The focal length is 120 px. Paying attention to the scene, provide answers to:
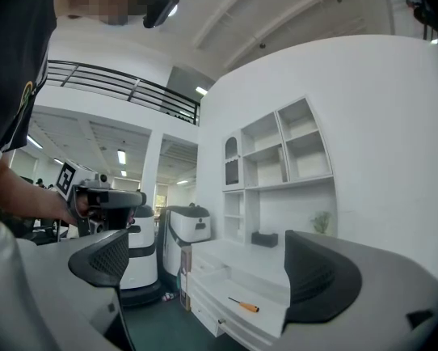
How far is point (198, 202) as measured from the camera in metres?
2.130

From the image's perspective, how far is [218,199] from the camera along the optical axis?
5.720 ft

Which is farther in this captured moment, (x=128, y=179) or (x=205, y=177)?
(x=128, y=179)

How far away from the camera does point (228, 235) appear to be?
125.1cm

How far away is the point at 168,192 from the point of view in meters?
6.042

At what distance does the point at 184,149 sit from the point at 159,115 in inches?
43.32

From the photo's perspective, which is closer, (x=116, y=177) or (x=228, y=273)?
(x=228, y=273)

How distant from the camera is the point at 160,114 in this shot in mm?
1988

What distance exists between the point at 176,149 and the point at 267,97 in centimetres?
227.9

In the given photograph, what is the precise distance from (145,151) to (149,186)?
1.738 m

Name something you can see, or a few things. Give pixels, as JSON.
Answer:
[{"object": "drawer", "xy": [259, 325]}, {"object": "screwdriver", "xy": [243, 305]}]

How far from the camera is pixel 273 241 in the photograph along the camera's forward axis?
3.095 ft

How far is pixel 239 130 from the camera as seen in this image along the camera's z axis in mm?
1288

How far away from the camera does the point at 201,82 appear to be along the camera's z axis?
350.0cm

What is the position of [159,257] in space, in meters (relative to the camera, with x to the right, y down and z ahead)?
(-0.769, 1.093, 1.329)

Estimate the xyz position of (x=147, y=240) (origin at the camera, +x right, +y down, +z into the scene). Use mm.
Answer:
(-673, 633, 982)

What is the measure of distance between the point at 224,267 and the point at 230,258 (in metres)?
0.077

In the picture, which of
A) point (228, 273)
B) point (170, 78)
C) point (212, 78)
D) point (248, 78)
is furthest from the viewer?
point (212, 78)
